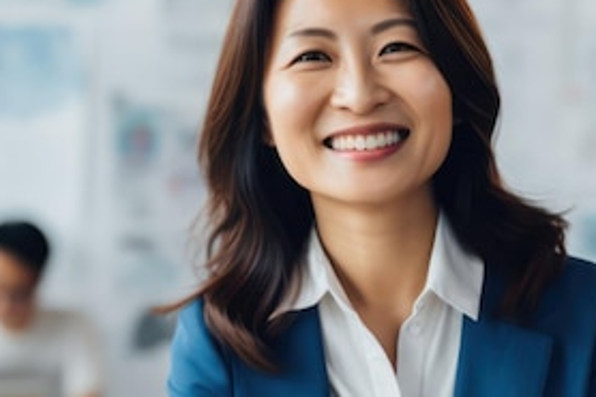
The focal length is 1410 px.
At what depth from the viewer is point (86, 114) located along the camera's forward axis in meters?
5.11

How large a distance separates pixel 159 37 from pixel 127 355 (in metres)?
1.14

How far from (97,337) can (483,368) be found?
3339 mm

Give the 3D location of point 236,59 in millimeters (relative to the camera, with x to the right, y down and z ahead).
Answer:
(-67, -153, 1568)

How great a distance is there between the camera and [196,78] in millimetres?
5123

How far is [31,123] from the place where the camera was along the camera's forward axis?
5.16 metres

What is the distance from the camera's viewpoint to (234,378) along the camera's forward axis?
5.08 feet

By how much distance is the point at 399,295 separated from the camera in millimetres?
1614

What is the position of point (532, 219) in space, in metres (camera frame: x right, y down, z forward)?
(0.28, 0.02, 1.65)

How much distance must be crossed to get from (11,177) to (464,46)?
12.5ft

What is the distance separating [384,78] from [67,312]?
3238 millimetres

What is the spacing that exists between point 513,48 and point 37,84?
1.71 m

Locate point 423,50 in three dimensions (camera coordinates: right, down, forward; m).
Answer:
(0.13, -0.16, 1.51)

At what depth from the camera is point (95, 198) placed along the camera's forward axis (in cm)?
510

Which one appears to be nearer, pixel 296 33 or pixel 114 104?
pixel 296 33

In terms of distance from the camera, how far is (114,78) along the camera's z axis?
5.12 meters

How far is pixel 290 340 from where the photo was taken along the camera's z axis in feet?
5.15

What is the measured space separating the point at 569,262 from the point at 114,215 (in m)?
3.61

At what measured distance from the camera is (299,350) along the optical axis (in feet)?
5.12
